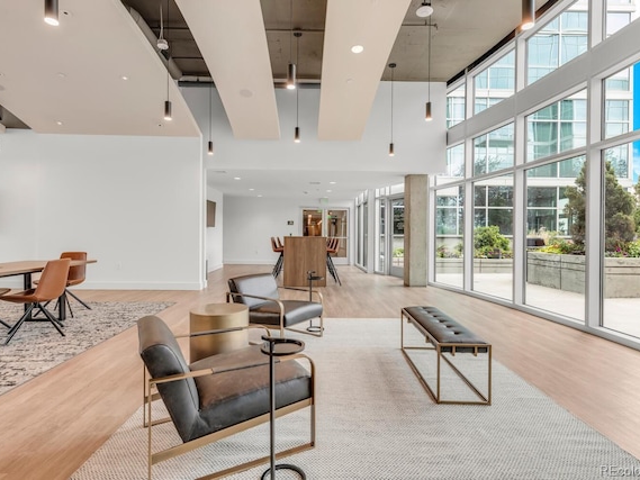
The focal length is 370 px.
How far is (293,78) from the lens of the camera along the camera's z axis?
4.55m

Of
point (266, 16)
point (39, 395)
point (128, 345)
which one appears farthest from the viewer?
point (266, 16)

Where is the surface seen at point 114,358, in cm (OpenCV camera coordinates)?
(-199, 114, 352)

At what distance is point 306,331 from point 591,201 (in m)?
3.83

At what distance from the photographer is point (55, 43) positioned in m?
4.55

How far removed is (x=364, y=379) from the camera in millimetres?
3066

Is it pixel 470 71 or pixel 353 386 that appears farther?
pixel 470 71

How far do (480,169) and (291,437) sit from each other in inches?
251

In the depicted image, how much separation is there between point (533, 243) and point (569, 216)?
794 mm

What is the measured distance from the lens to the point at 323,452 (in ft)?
6.71

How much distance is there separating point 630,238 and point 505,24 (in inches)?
143

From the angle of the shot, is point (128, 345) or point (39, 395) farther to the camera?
point (128, 345)

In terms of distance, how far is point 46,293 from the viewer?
13.6 ft

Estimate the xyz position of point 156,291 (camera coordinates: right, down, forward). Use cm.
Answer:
(-326, 103, 730)

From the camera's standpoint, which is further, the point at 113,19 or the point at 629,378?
the point at 113,19

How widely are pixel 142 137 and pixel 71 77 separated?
216 cm

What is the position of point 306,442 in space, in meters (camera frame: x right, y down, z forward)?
(-0.08, 1.17, 2.14)

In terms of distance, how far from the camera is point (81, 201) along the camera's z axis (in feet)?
24.0

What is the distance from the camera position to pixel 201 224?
759 cm

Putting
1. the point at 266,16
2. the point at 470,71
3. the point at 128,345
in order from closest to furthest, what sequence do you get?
the point at 128,345
the point at 266,16
the point at 470,71

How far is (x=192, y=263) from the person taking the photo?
7.52 meters

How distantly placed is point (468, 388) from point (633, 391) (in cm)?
125

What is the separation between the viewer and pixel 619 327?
4.36 meters
